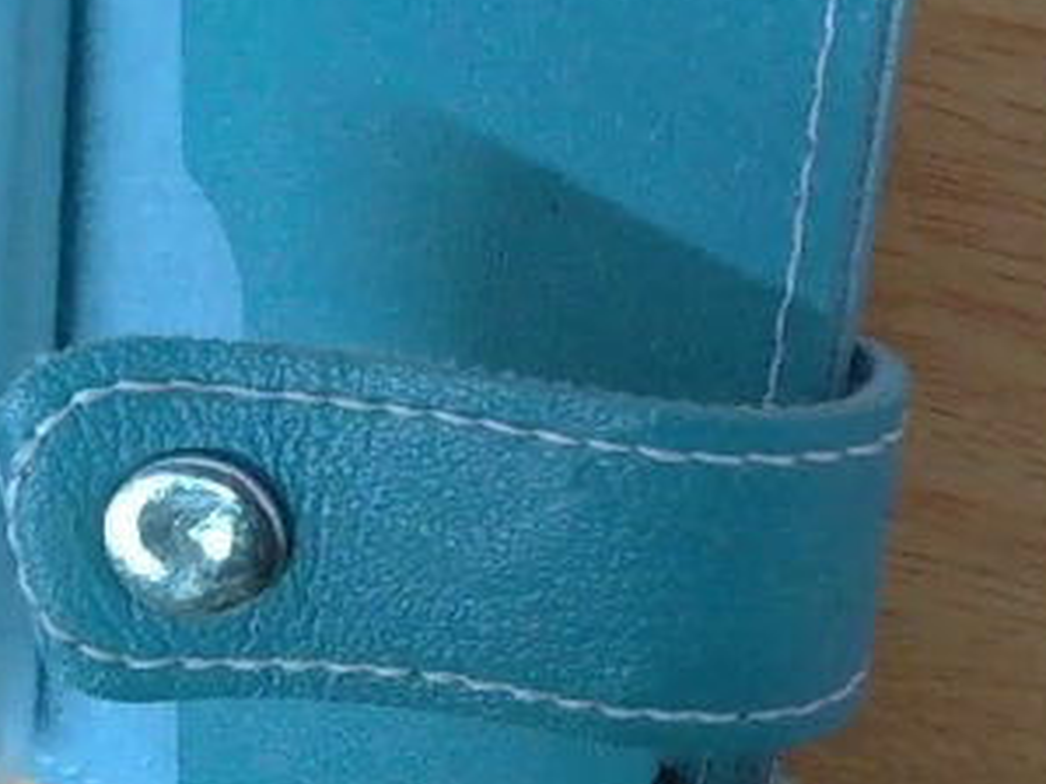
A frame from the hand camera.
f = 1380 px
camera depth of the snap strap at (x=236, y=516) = 7 centimetres
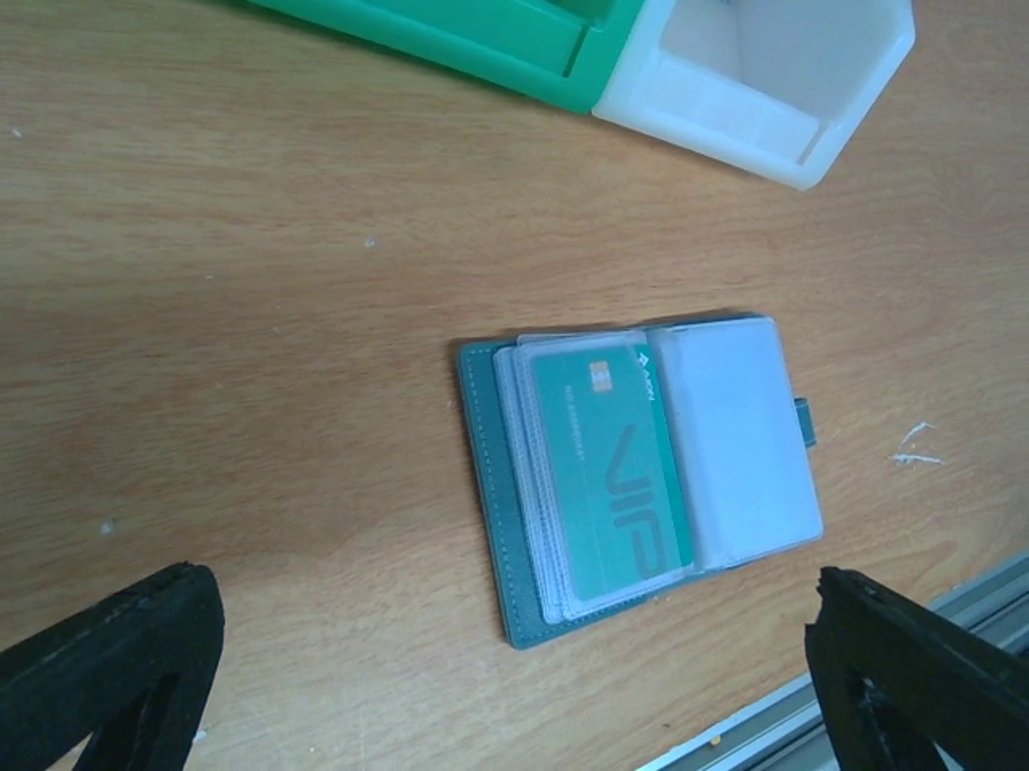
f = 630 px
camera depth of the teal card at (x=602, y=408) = 23 centimetres
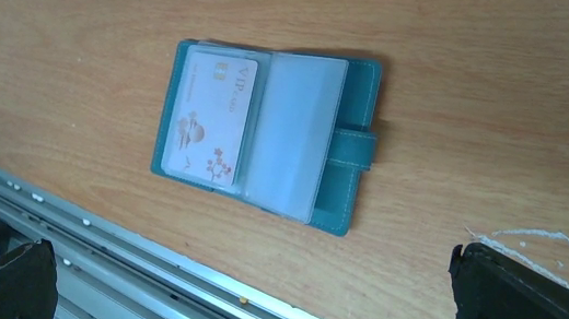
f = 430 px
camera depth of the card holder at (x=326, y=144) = 23 centimetres
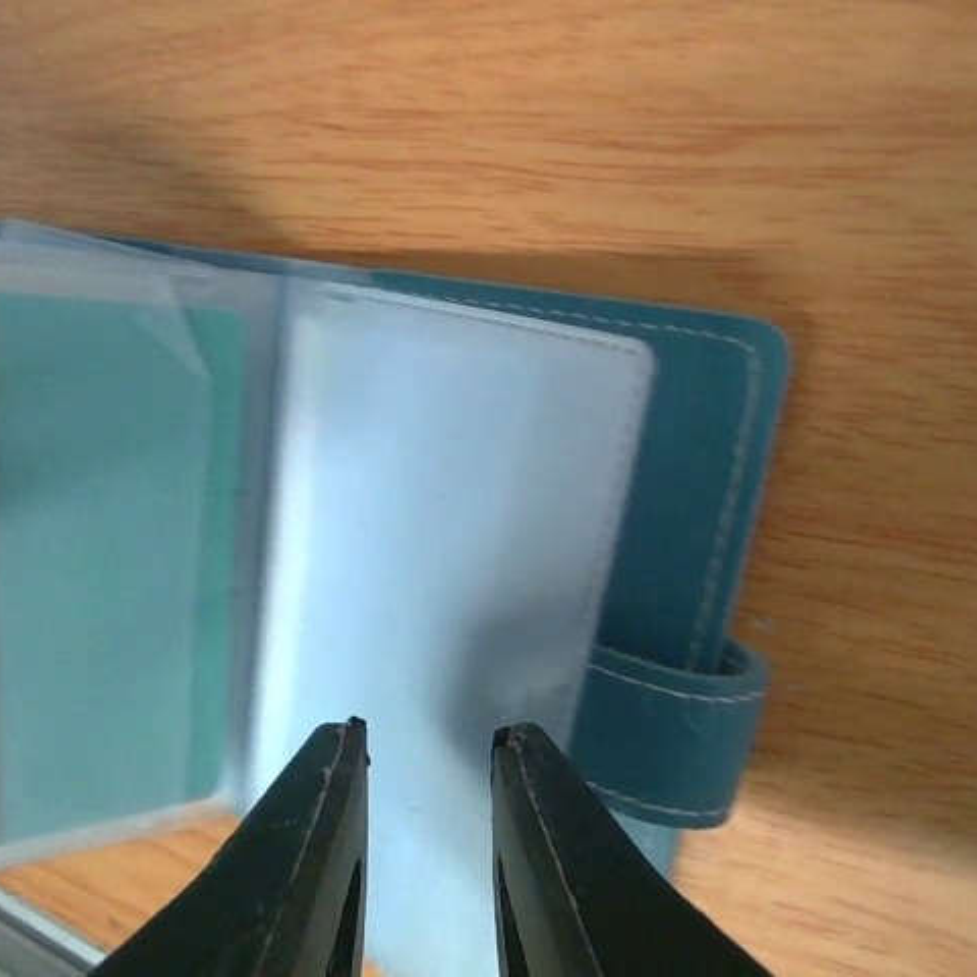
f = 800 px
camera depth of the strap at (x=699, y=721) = 9 centimetres
